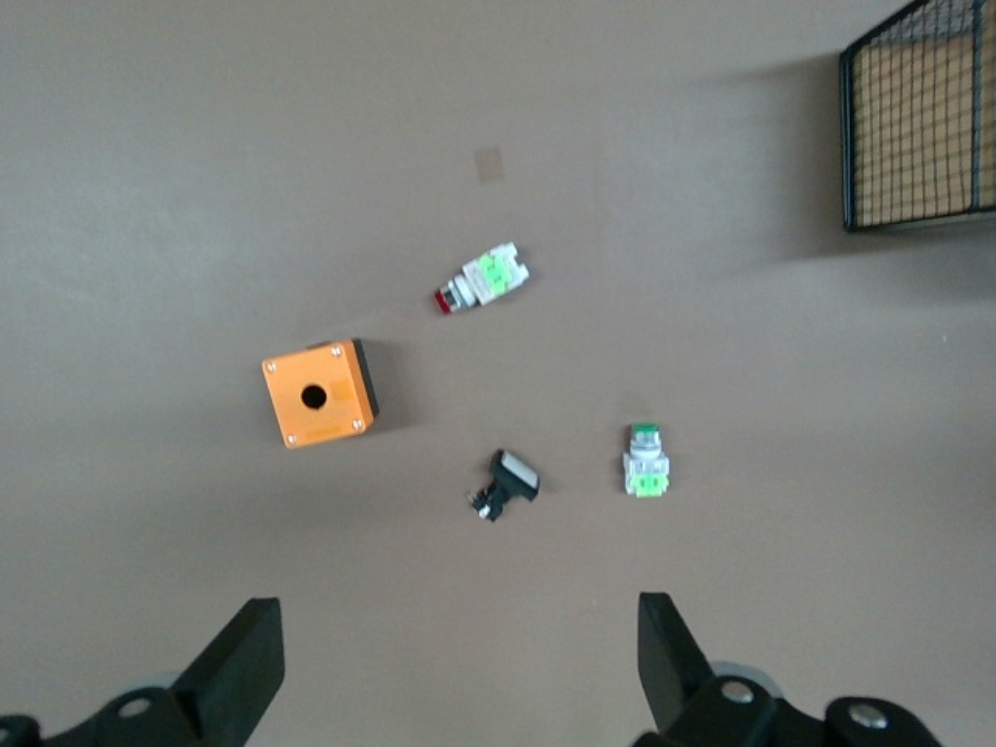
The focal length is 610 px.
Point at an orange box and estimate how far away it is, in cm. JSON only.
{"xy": [319, 385], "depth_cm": 50.4}
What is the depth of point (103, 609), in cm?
60.2
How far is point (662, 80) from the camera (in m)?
0.525
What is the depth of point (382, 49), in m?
0.519
